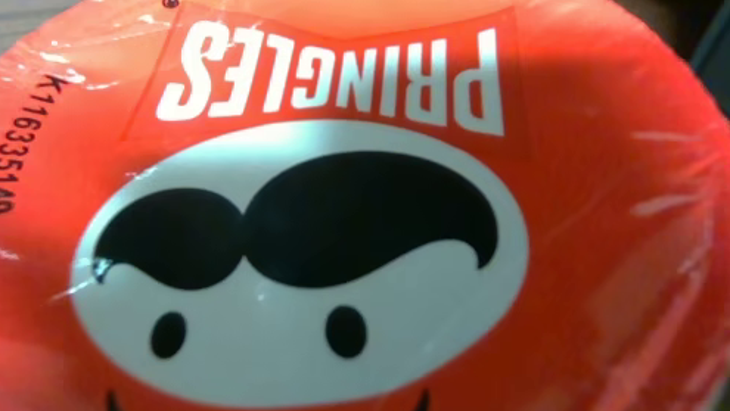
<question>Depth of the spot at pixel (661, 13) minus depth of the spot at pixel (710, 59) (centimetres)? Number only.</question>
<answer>5.0</answer>
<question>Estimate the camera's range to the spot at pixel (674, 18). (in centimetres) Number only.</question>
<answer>22.5</answer>
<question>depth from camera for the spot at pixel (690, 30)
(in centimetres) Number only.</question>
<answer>21.9</answer>
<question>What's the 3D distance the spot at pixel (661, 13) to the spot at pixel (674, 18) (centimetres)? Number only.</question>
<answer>0.6</answer>
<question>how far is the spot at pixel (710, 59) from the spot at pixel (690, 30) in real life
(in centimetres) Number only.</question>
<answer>5.2</answer>
